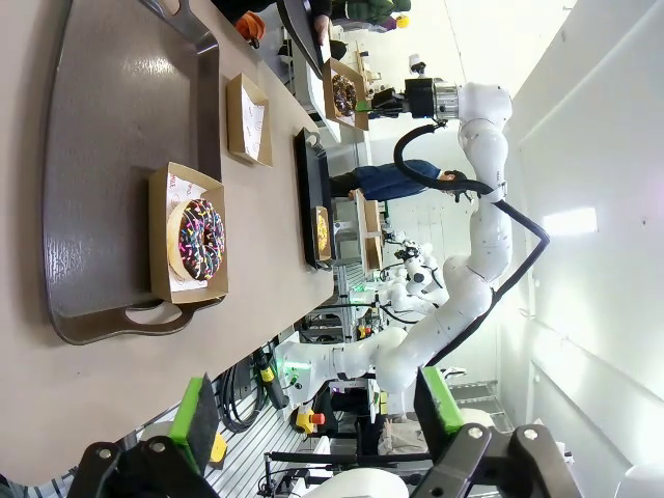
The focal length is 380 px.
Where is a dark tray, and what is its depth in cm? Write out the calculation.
Pixel: (309, 153)
Endpoints: (309, 131), (321, 268)
Size in pixels = sqrt((321 - 309)^2 + (268 - 131)^2) = 138 px
Physical size: about 39.5 cm
Depth = focal length * physical size / size in pixels = 380 * 39.5 / 138 = 108.8 cm
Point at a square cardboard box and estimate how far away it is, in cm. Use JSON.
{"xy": [333, 67], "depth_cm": 73.3}
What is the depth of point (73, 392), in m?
0.24
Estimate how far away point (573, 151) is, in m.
2.51
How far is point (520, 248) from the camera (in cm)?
410.7
